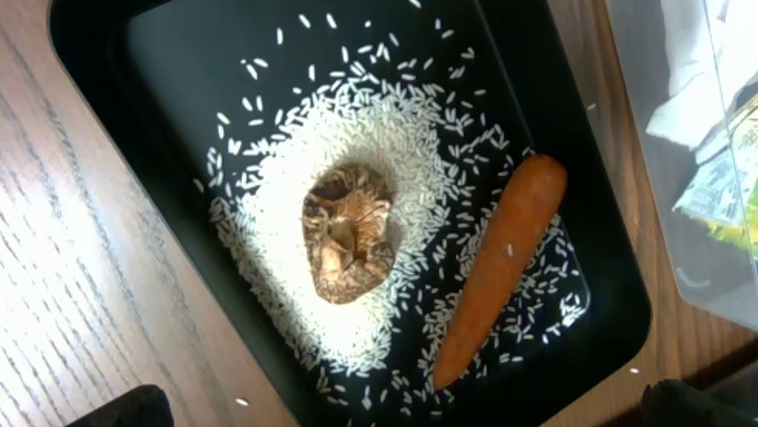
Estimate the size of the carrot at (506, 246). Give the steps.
Physical size ≈ 13.6 cm
Endpoints: (436, 388), (551, 158)
Size in the image = √((551 - 436)² + (388 - 158)²) = 257 px
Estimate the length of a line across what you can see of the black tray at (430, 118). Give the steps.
Physical size ≈ 19.6 cm
Endpoints: (198, 271), (556, 36)
Size in the image = √((556 - 198)² + (271 - 36)²) = 428 px
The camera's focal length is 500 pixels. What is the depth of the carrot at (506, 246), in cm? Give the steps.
Depth = focal length × physical size / size in the image = 500 × 13.6 / 257 = 26.5 cm
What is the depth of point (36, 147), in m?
0.205
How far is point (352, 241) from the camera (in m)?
0.231
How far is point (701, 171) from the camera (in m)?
0.272
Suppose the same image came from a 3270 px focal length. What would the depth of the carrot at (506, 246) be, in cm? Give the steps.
Depth = focal length × physical size / size in the image = 3270 × 13.6 / 257 = 173.0 cm
